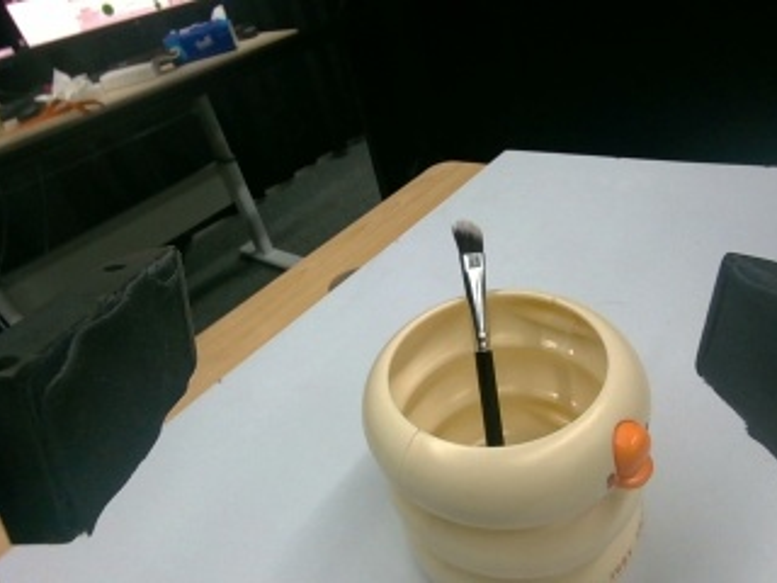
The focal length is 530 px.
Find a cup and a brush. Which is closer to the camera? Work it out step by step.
Cup: at (508, 450), depth: about 15.9 cm
Brush: at (479, 326), depth: about 21.2 cm
Compare the depths: 15.9 < 21.2
Closer to the camera: cup
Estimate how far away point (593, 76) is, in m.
0.859
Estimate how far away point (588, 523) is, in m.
0.171
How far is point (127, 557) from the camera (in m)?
0.268
